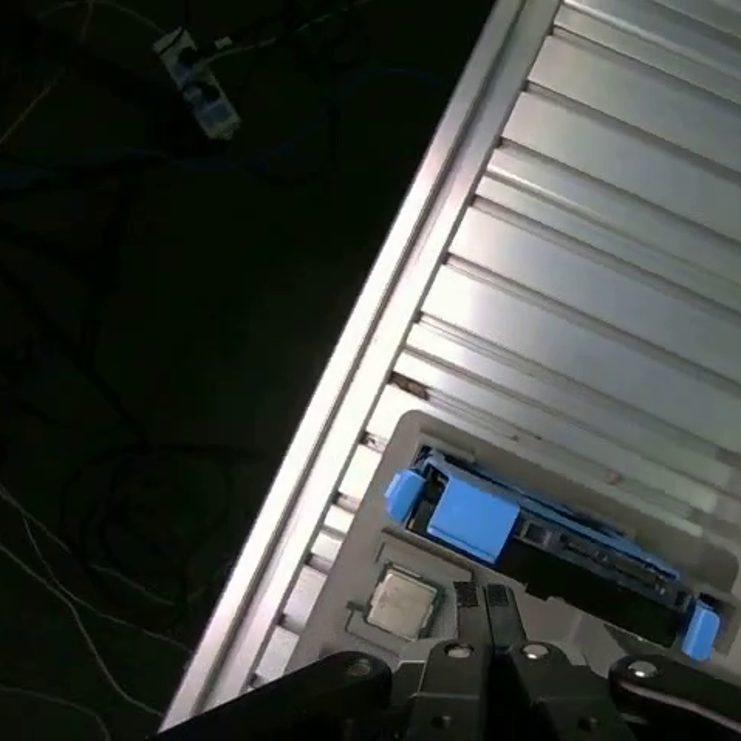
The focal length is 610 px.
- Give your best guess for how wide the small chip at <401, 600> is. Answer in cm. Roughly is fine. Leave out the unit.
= 3
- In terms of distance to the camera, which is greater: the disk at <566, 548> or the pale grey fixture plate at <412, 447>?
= pale grey fixture plate
